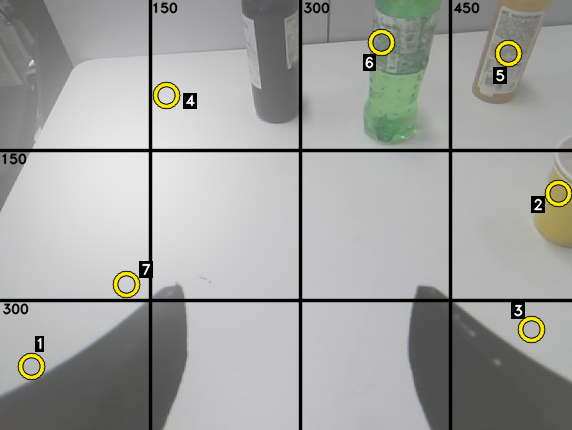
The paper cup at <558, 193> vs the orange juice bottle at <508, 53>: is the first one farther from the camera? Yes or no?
No.

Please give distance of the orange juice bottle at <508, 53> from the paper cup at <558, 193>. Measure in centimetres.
20.4cm.

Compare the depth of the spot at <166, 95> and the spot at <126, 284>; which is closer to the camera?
The spot at <126, 284>.

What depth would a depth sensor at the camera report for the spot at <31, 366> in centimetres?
32.6cm.

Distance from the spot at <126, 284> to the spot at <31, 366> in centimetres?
8.7cm.

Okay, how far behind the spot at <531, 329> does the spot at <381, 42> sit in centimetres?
7.7cm.

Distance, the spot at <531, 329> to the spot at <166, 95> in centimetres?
47.3cm.

